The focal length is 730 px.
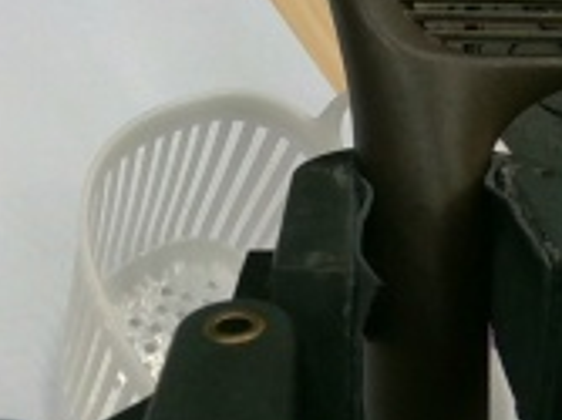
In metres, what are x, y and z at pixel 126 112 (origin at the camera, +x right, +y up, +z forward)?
(-0.069, 0.045, 0.339)

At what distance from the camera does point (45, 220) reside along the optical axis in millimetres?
297

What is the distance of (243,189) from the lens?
10.57 inches

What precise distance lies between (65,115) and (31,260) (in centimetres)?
7.3

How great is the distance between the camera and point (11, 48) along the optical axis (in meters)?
0.338

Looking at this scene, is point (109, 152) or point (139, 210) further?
point (139, 210)

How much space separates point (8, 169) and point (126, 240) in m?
0.072

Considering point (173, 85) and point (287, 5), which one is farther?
point (287, 5)

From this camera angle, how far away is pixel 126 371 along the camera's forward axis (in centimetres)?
18.5

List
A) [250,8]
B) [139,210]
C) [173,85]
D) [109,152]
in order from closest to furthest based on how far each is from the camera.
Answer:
[109,152]
[139,210]
[173,85]
[250,8]

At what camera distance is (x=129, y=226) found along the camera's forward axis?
260mm

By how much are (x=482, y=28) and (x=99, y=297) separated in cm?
12.8

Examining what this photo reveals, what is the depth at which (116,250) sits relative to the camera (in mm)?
266

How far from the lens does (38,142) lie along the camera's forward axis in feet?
1.034

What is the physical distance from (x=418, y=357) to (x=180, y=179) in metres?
0.177

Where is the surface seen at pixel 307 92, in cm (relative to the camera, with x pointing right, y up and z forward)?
(1.5, 6.3, 38.7)

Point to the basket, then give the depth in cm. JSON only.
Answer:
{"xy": [169, 223], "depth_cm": 27.6}

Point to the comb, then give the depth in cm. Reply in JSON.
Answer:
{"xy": [442, 21], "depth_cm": 8.3}

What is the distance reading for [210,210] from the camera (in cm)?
27.6
